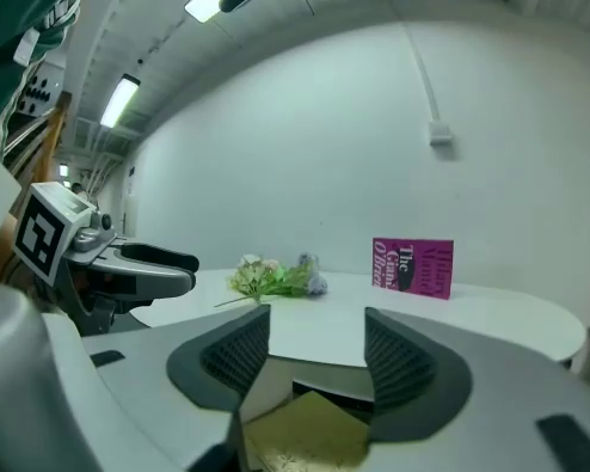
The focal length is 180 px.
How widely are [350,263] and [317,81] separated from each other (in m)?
0.890

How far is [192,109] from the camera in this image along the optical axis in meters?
1.236

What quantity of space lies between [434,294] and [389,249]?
176 millimetres

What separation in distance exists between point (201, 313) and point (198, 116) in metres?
1.473

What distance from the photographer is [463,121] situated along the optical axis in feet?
1.425

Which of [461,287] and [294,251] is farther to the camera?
[294,251]

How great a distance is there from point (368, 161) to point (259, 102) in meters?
0.740

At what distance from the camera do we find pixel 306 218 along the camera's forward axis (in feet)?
2.515

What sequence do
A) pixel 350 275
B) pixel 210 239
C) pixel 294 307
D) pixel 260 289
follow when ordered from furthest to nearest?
pixel 210 239
pixel 350 275
pixel 260 289
pixel 294 307

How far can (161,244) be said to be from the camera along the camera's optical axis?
141.6 centimetres

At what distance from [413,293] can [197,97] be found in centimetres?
194.3

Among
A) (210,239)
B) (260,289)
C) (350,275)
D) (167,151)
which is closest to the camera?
(260,289)

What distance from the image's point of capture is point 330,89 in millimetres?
692

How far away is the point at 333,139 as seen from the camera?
0.695 meters

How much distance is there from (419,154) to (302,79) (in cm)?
71.5

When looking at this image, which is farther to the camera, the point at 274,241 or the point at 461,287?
the point at 274,241

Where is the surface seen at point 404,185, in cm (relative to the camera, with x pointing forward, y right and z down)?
(57.3, 39.8, -18.3)

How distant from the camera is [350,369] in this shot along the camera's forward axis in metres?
0.202

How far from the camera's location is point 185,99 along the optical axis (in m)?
1.319

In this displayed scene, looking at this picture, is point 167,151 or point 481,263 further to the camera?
point 167,151

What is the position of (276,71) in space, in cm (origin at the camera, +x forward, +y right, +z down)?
(84.1, -13.8, -97.6)

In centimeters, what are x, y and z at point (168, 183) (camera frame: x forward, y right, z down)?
(135.0, -107.3, -42.5)

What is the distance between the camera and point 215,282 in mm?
591
